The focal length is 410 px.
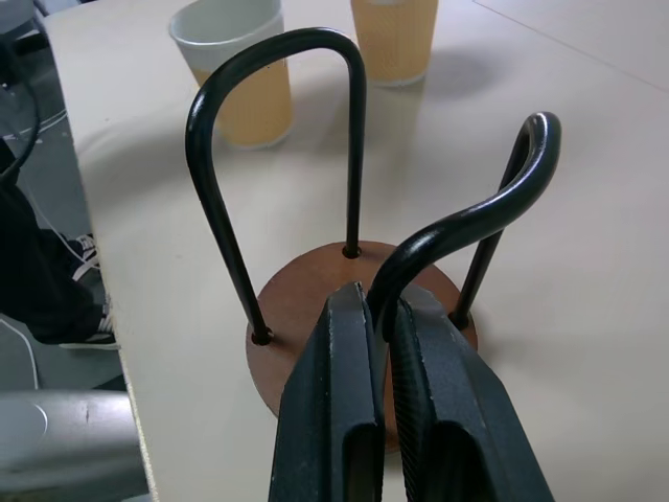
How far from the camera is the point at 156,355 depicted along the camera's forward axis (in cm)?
21.9

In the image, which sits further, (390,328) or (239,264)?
(239,264)

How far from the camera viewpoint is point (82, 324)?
0.967m

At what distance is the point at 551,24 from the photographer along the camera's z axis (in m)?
0.360

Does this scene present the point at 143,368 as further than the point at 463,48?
No

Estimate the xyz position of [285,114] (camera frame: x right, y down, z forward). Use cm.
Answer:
(-3.2, -9.9, 29.9)

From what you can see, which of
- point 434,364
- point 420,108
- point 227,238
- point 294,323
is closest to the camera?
point 434,364

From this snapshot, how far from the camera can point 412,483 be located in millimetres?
67

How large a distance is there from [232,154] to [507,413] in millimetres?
284

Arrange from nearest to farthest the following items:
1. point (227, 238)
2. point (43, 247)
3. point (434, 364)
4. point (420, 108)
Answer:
point (434, 364) < point (227, 238) < point (420, 108) < point (43, 247)

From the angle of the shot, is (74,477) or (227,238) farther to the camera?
(74,477)

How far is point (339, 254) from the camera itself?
20.8 centimetres

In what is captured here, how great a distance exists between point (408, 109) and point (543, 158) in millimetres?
257

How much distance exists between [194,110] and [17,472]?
360 mm

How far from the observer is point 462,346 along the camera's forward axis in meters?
0.071

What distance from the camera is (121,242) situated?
10.71 inches

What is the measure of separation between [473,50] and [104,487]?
1.731 feet

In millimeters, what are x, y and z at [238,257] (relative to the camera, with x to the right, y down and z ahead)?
(-28, 2, 127)

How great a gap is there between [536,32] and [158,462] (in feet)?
1.386

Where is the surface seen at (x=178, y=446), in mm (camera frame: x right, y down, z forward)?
(-71, 91, 190)

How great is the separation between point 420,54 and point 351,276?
0.215 meters

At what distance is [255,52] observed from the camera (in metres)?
0.100

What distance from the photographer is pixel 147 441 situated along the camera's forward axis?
0.636 ft
